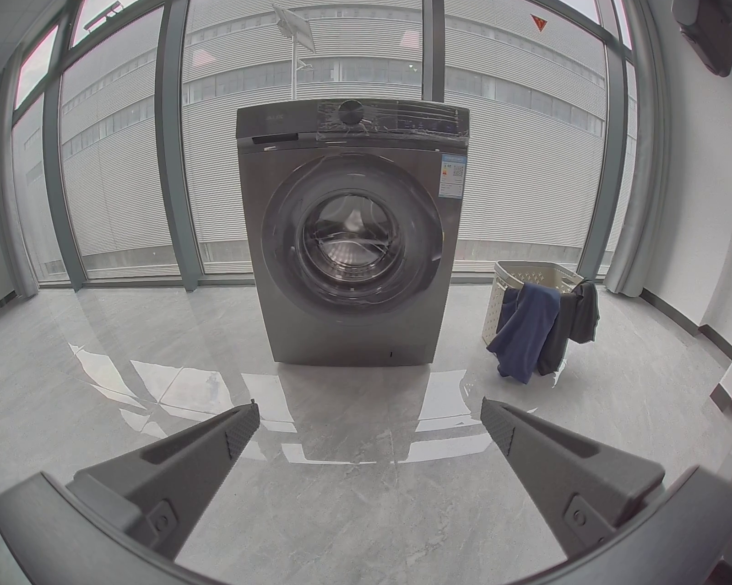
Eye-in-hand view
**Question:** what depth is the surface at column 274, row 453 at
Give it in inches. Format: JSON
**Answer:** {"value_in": 21.7}

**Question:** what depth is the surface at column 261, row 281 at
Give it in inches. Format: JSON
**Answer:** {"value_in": 26.7}

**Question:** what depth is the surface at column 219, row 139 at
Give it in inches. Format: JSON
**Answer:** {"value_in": 42.1}

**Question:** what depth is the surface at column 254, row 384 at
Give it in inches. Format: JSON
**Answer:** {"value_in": 29.9}

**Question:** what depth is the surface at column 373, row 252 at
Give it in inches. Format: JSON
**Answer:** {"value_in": 25.7}

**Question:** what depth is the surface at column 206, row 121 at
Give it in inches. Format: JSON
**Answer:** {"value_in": 39.7}

